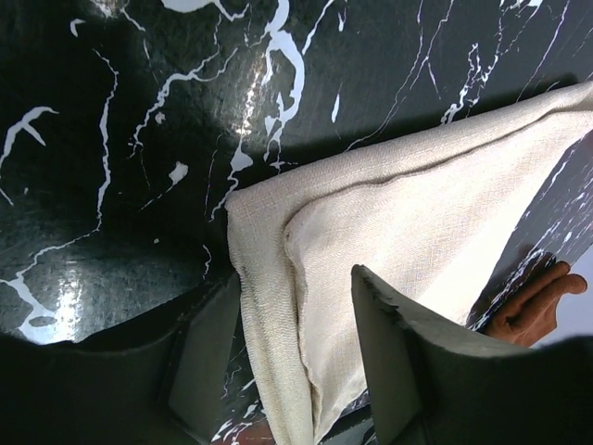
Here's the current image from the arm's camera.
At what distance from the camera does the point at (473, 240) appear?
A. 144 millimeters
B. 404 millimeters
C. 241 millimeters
C. 241 millimeters
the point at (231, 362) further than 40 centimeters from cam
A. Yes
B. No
B. No
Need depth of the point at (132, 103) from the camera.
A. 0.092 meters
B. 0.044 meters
A. 0.092 meters
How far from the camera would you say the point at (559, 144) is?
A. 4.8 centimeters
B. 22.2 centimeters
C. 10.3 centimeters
B. 22.2 centimeters
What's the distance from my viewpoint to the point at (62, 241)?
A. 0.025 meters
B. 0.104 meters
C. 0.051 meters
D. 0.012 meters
B. 0.104 meters
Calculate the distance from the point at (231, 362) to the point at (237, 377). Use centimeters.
2.0 centimeters
